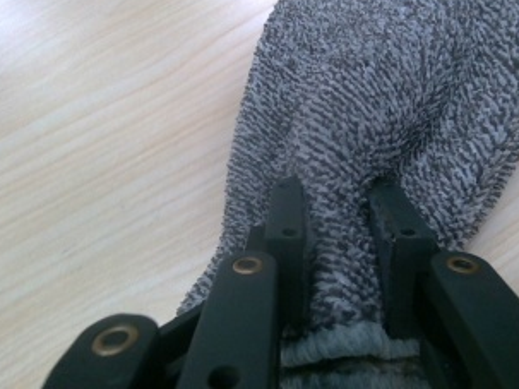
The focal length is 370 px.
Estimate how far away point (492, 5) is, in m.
0.109
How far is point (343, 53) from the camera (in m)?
0.104
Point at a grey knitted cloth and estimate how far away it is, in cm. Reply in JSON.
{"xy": [406, 67], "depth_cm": 9.9}
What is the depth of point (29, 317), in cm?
14.7
